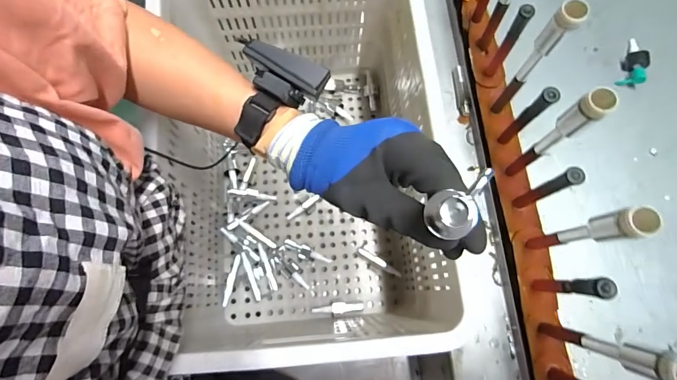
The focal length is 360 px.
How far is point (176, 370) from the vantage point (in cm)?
34.5

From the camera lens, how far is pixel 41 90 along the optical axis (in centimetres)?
21.5

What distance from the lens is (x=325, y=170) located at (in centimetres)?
27.6

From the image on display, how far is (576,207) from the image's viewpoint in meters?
0.52

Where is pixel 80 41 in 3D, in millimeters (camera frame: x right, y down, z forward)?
(-159, -91, 221)

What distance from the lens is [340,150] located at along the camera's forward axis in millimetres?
277

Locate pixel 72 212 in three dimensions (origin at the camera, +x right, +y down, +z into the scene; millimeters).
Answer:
(-138, 12, 185)

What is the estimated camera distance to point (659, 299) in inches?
19.22

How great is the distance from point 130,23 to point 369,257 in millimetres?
491

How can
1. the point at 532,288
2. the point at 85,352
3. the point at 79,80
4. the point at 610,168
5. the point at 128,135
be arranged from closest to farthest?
the point at 85,352 < the point at 79,80 < the point at 128,135 < the point at 532,288 < the point at 610,168

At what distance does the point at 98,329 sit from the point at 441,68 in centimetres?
56.6

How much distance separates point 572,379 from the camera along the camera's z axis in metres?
0.40

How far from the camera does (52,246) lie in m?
0.17

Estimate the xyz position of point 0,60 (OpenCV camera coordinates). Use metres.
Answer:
(-0.179, -0.069, 0.190)

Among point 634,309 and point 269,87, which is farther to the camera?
point 634,309

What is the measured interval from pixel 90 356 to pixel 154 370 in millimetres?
133

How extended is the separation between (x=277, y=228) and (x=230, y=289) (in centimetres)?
13.8

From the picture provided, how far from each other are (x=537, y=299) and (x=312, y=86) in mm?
407

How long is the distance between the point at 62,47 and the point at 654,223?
43.7cm

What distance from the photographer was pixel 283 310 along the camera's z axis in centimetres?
64.6

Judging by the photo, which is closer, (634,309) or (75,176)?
(75,176)

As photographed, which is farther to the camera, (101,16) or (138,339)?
(138,339)

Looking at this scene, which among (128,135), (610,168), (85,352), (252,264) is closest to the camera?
(85,352)
